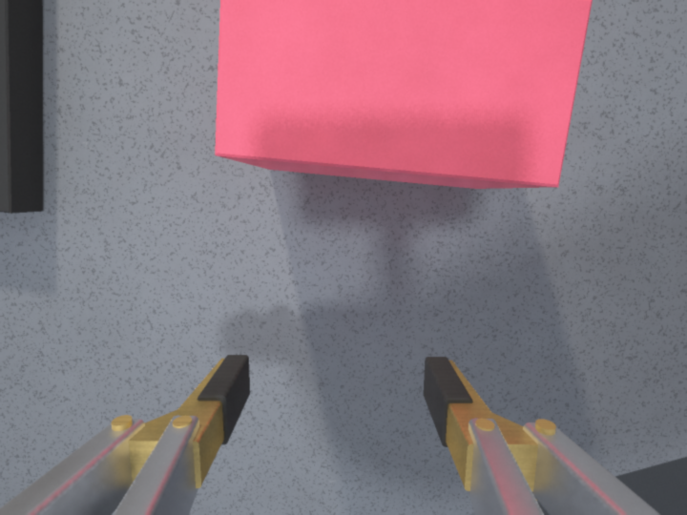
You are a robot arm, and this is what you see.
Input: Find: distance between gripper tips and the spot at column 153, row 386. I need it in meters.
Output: 0.15m away.
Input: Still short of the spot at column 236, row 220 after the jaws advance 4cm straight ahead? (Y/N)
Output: Y
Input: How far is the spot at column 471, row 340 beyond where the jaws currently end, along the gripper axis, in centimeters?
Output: 8cm ahead.
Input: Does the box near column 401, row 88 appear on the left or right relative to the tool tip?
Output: The answer is right.
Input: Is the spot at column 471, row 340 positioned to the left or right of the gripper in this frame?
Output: Right!
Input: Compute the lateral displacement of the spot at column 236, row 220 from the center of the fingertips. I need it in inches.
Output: Close to 2in to the left.
